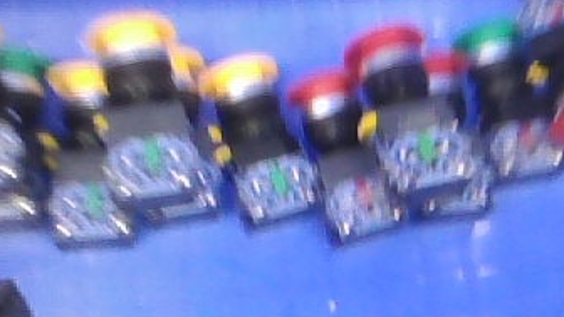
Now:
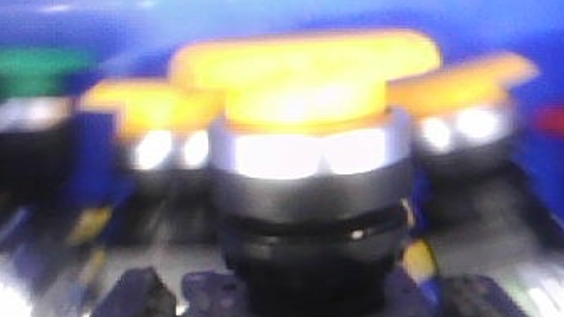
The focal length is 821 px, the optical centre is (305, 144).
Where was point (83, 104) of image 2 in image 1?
[35, 79]
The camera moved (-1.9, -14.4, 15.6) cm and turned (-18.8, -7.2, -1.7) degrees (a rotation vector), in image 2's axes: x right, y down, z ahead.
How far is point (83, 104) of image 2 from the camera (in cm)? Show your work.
Match in image 1: (35, 79)
Lens distortion: small
Without the rotation = (35, 79) rotated by (18.8, 7.2, 1.7) degrees = (135, -210)
Shift in y = -210 − 104 = -314 px
Pixels from centre = -210 − 144 = -354 px
Depth = (focal length × move down − pixels from centre × move ahead) ÷ shift = (821 × (-14.4) − (-354) × 15.6) ÷ (-314) = (-11822.4 − (-5522.4)) ÷ (-314) = -6300 ÷ (-314) = 20.1 cm
